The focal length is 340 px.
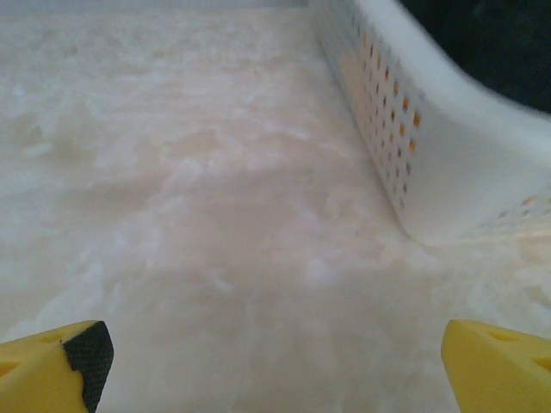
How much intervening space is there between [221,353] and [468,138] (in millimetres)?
126

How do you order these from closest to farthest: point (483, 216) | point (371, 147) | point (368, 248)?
point (483, 216)
point (368, 248)
point (371, 147)

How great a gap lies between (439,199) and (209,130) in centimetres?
16.1

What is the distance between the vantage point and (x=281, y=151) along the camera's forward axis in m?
0.227

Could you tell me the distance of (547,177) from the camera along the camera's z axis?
101 mm

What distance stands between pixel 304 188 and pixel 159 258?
93 mm

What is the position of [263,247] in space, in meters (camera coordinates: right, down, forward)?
(-0.007, 0.020, 0.182)

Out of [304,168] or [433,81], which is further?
[304,168]

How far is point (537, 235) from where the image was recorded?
0.187m

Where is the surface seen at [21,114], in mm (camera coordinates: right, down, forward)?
(-187, -71, 247)

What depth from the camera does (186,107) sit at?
0.836 ft

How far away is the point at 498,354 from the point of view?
72 mm

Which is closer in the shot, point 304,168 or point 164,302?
point 164,302

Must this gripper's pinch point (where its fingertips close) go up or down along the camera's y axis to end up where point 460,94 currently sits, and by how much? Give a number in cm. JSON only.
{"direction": "up", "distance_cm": 6.6}

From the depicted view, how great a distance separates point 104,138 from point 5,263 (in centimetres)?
10.0

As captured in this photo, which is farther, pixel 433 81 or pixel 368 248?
pixel 368 248

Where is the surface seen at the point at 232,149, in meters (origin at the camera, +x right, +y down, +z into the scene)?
(-0.029, -0.041, 0.228)

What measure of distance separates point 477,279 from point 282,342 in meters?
0.105

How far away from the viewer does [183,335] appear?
0.152 metres

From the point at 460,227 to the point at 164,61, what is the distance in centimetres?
26.9

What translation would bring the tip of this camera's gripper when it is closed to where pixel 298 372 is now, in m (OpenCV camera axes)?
(0.009, 0.034, 0.051)

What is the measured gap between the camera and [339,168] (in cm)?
21.9

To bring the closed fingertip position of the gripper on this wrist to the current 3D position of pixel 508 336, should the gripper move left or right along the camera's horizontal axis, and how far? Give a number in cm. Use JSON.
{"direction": "right", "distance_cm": 5.4}

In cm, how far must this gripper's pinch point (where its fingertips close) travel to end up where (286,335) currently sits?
6.4

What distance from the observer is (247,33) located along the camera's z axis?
32.8 cm

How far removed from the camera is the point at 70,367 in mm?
77

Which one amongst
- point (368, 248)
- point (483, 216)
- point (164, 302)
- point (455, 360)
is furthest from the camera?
point (368, 248)
